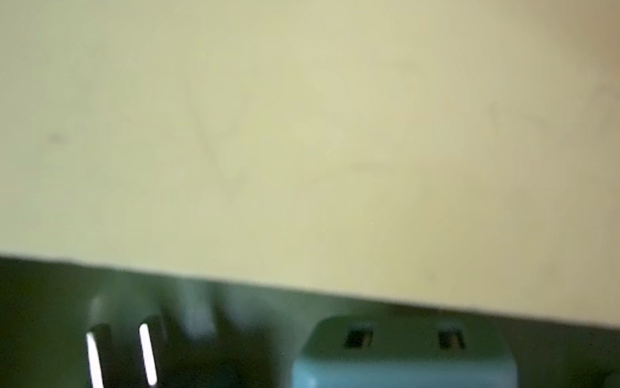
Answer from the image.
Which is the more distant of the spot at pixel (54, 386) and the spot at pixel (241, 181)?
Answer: spot at pixel (54, 386)
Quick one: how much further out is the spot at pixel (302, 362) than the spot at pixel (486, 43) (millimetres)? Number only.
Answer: 27
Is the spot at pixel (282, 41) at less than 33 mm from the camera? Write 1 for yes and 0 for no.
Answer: 0
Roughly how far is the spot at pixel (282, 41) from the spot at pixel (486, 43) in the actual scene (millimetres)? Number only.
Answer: 26
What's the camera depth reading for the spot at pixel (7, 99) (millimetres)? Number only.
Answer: 67
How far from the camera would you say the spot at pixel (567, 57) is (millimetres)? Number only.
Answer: 51
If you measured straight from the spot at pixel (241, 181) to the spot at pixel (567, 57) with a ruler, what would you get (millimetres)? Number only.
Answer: 43
